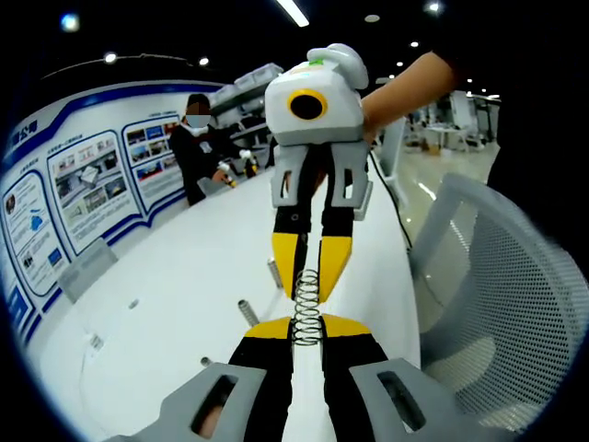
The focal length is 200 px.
point x=237, y=315 depth estimate ... 28.4 cm
point x=244, y=237 depth estimate ... 54.4 cm
camera range to point x=425, y=362 ... 17.6 cm
